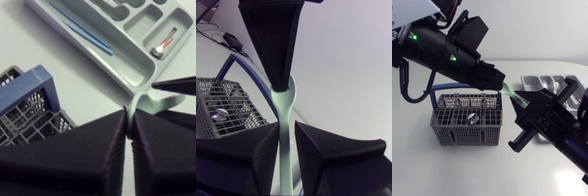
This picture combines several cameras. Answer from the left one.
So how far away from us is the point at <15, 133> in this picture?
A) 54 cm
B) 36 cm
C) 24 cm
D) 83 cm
C)
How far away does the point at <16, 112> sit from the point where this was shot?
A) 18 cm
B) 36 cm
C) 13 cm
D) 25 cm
D)
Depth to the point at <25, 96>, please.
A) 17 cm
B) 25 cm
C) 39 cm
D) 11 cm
A)
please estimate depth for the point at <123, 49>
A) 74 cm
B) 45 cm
B)
